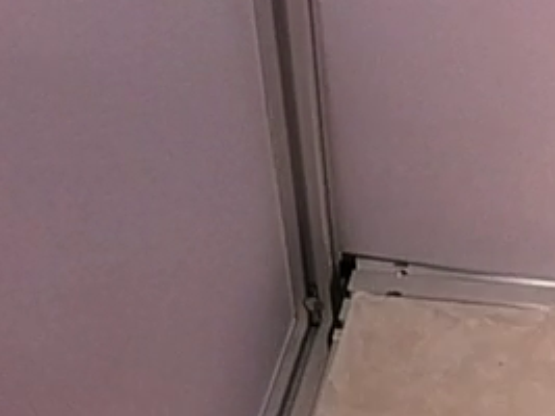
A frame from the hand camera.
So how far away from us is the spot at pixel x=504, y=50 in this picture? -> The depth is 40.6 cm.
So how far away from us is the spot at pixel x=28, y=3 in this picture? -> The depth is 21.3 cm.
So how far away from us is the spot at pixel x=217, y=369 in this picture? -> The depth is 39.7 cm.
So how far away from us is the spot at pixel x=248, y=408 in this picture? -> The depth is 44.9 cm.
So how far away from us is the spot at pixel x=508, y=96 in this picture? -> The depth is 42.4 cm.
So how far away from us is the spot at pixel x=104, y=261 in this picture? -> The depth is 27.6 cm.
